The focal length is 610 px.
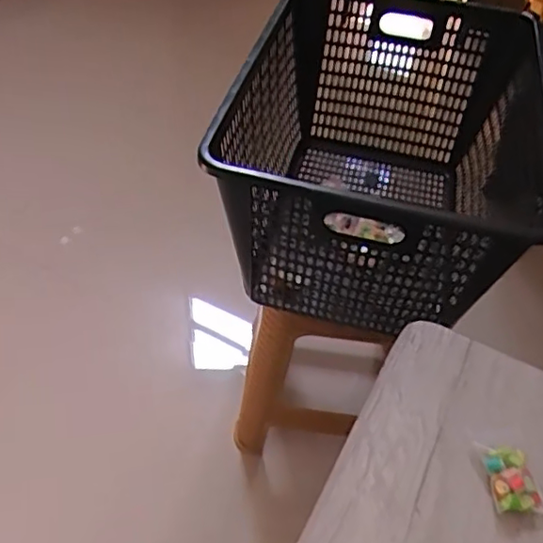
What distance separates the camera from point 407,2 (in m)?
1.083

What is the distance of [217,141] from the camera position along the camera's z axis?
2.621ft

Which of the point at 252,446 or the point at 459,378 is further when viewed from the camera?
the point at 252,446

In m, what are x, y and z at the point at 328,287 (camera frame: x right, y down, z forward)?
(0.081, 0.022, 0.866)

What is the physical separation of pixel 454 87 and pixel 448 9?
15.7 cm

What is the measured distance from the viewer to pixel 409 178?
1280 mm

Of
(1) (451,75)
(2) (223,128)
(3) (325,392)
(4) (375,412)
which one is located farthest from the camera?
(3) (325,392)

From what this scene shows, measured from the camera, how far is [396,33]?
3.701 ft

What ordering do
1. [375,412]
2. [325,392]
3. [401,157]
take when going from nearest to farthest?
1. [375,412]
2. [401,157]
3. [325,392]

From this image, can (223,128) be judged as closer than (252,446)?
Yes

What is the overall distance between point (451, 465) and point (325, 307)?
42.4 cm

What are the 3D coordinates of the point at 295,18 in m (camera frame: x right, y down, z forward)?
(0.044, -0.474, 1.121)

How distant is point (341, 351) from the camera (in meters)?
1.517

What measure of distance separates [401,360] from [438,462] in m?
0.105

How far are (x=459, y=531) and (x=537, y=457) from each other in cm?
9.7

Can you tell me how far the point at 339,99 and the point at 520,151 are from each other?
1.936 feet

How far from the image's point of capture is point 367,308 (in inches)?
34.85

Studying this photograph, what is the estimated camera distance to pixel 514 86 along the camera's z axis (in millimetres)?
1091

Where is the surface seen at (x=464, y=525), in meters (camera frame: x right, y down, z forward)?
(0.150, 0.198, 0.486)

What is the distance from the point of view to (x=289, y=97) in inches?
45.18

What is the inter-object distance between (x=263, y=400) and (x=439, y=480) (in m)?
0.775

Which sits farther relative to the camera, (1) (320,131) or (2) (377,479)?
(1) (320,131)

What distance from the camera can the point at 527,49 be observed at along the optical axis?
103.8 cm
